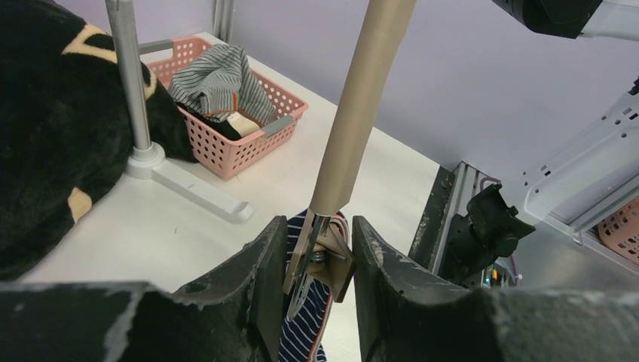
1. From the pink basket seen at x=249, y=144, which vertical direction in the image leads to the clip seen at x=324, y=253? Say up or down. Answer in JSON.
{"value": "down"}
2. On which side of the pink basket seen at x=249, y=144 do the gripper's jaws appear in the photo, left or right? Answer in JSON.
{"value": "right"}
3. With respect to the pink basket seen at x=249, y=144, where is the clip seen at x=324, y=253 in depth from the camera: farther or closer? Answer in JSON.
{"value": "closer"}
